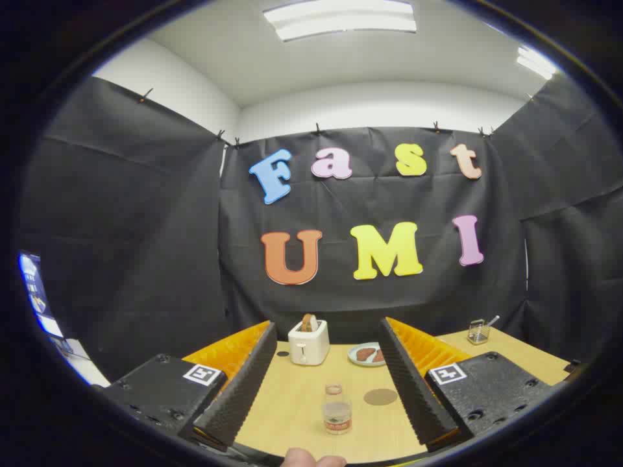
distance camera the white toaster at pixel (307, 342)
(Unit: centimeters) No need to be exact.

Approx. 67 cm

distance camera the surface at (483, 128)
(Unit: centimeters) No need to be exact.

Approx. 96 cm

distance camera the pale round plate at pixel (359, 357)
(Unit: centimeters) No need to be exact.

Approx. 69 cm

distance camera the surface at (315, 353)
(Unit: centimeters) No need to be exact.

Approx. 66 cm

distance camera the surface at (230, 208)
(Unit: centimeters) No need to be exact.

Approx. 114 cm

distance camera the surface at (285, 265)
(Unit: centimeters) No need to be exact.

Approx. 105 cm

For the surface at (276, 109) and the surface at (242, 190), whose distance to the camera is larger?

The surface at (276, 109)

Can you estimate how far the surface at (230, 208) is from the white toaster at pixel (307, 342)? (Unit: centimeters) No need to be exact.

Approx. 90 cm

